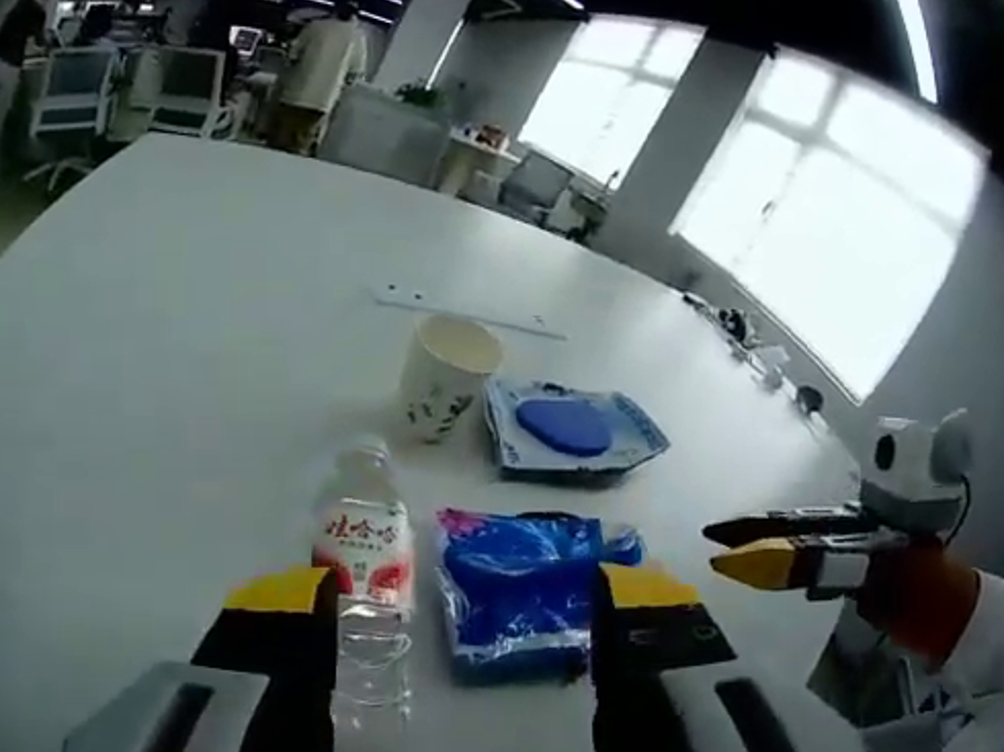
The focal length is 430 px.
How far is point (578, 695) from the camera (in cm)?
20.8
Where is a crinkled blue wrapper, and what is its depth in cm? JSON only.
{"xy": [517, 576], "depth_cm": 21.6}
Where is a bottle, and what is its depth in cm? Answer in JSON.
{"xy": [361, 519], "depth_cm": 19.3}
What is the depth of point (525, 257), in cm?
86.5
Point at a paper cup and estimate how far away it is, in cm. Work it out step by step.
Position in the image: (443, 337)
Edge pixels: (406, 423), (473, 323)
Apparent span = √((473 − 406)² + (423 − 323)²) = 120 px
Actual span ≈ 9.3 cm
Depth = focal length × actual span ÷ apparent span = 430 × 9.3 ÷ 120 = 33.3 cm
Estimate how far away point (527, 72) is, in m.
4.053
